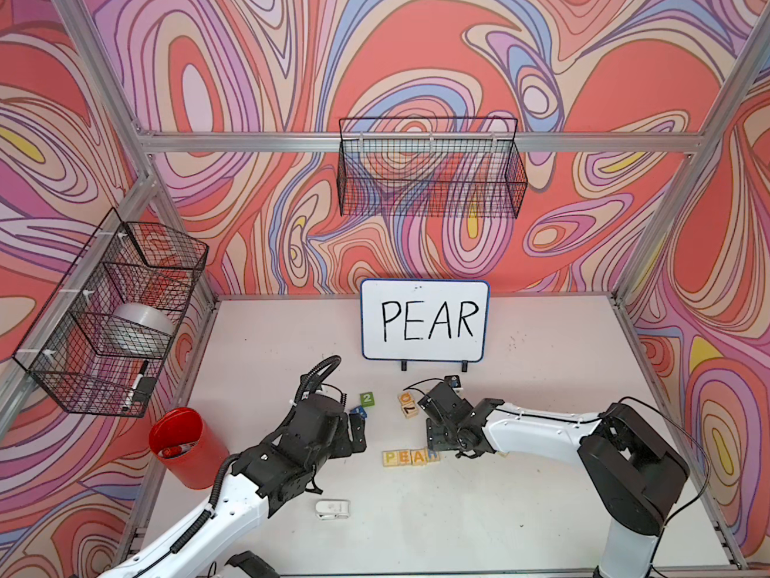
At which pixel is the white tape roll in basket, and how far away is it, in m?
(151, 331), 0.715 m
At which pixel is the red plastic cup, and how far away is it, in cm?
(186, 447), 84.7 cm
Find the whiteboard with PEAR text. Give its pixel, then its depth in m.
(403, 319), 1.019 m
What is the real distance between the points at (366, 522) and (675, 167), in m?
1.025
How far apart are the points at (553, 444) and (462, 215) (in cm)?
69.4
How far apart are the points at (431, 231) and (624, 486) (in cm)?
78.8
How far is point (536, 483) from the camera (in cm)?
89.8
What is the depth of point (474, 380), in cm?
105.4
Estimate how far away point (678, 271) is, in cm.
103.4
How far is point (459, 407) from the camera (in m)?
0.744
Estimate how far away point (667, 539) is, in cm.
55.8
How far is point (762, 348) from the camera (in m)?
0.785
